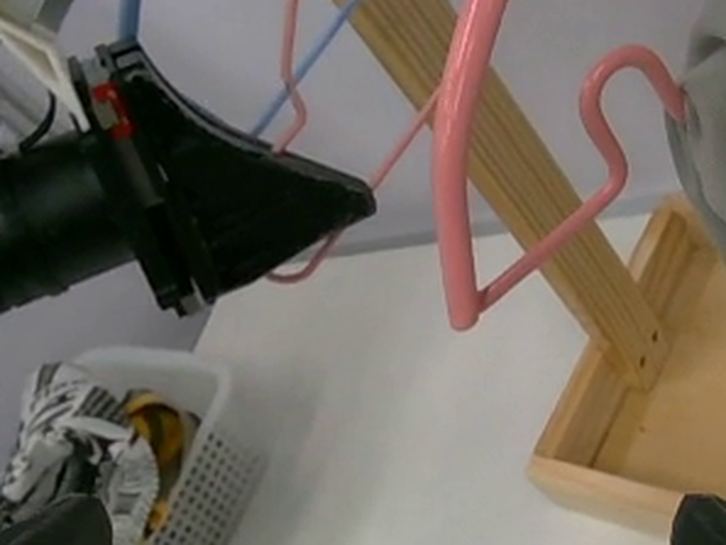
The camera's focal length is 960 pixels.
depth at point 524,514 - 0.661 meters
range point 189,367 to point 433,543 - 0.275 meters
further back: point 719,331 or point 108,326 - point 108,326
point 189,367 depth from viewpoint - 0.837 meters
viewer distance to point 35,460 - 0.671 meters
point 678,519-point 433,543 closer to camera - point 678,519
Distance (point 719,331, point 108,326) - 0.673 meters
